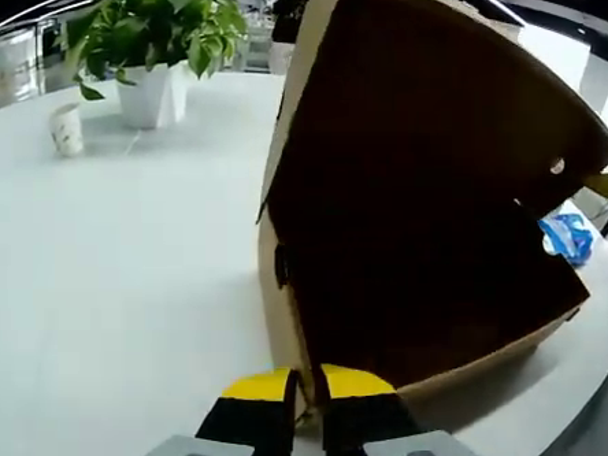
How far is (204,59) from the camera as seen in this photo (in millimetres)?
361

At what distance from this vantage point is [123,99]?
424mm

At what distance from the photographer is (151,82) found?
0.407 m

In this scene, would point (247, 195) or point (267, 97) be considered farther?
point (267, 97)

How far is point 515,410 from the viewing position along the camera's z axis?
0.171 meters

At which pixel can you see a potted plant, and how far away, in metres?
(155, 30), 0.323 metres

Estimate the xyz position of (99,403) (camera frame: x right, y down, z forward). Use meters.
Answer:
(-0.146, 0.121, 0.137)

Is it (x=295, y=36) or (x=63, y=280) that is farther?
(x=295, y=36)

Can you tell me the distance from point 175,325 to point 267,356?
7.7 centimetres

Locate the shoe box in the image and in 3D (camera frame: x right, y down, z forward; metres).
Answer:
[408,325], at (0.084, 0.078, 0.213)

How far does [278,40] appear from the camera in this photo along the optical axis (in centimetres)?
238.0

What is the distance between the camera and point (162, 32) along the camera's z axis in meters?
0.331

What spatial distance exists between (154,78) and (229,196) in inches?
11.21

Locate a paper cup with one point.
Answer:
(67, 128)

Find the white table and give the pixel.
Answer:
(54, 297)

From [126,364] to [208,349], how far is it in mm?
67

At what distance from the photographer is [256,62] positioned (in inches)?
105.84

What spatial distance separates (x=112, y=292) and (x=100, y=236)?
0.271 ft

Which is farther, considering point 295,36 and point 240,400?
point 295,36

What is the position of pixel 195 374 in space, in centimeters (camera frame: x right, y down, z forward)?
(-7.8, 10.3, 17.5)

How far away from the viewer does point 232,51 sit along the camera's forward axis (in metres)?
0.486
